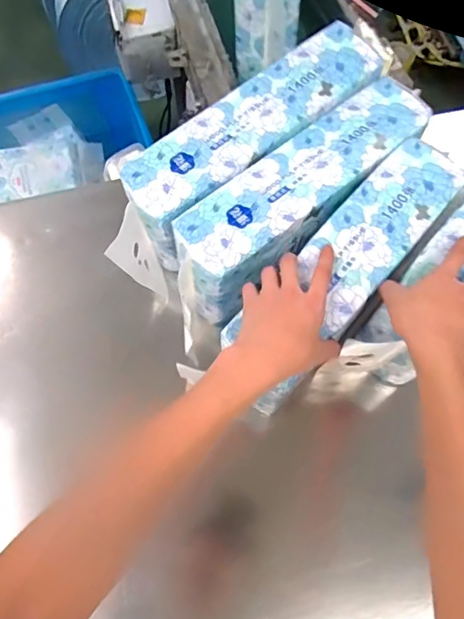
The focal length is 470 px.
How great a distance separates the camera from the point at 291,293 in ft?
1.50

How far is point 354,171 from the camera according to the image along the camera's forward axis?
1.789 ft

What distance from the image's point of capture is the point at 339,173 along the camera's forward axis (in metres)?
0.54

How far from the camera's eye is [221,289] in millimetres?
533

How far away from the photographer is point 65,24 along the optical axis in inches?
55.23

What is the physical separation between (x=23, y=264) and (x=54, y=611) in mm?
506

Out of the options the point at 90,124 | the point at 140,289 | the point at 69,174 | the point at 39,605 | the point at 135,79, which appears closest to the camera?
the point at 39,605

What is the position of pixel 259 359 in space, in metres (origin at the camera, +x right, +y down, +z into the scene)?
(0.023, 0.042, 0.398)

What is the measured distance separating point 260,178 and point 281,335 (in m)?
0.21

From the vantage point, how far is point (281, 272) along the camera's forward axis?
481 millimetres

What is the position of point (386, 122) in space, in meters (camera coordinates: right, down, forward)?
(0.185, -0.224, 0.566)

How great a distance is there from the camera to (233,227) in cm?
52.0

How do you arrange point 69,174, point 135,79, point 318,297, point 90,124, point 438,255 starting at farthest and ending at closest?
point 90,124 > point 69,174 > point 135,79 > point 438,255 > point 318,297

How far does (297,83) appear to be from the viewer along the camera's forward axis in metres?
0.57

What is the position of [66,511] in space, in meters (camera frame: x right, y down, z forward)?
(-0.112, 0.137, 0.321)

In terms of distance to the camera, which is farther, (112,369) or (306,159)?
(112,369)

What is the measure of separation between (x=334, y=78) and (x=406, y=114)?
3.84 inches

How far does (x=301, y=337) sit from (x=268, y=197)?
0.614 feet

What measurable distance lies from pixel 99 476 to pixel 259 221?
0.31 meters

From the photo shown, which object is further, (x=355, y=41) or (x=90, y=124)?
(x=90, y=124)

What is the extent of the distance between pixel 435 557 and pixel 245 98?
0.50m

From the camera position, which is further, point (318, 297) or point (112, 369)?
point (112, 369)

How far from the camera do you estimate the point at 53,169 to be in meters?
1.16
